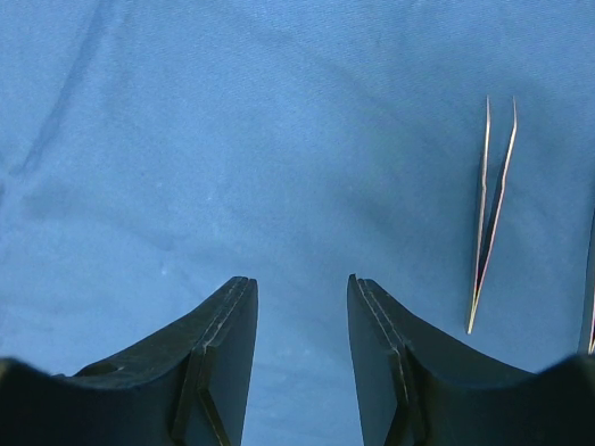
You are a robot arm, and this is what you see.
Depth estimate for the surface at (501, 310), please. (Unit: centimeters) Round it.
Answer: Estimated at 23cm.
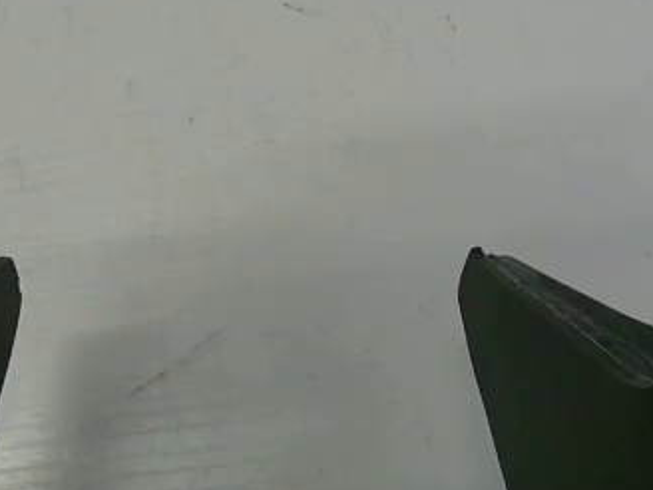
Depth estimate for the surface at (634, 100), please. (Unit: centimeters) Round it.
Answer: Estimated at 22cm.
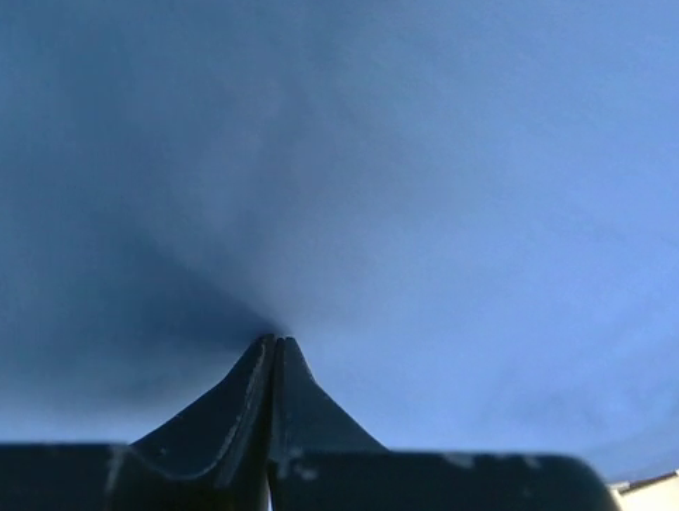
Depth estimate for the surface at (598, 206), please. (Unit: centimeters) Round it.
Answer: Estimated at 15cm.
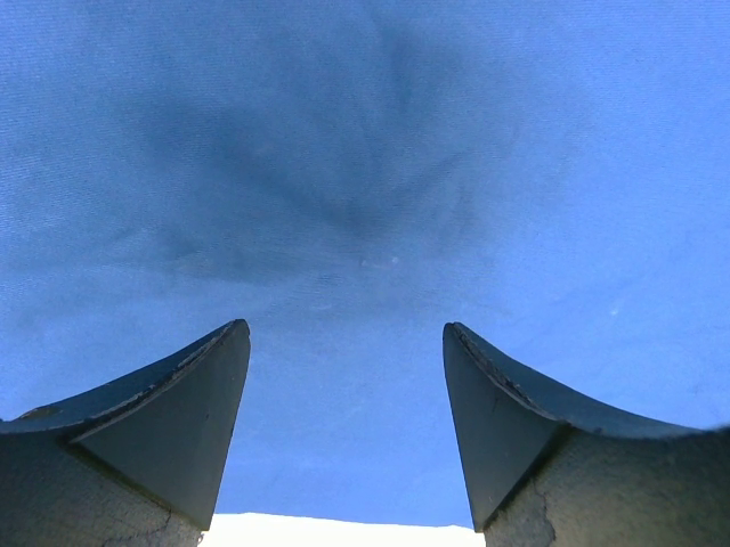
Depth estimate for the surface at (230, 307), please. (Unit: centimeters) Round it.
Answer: Estimated at 17cm.
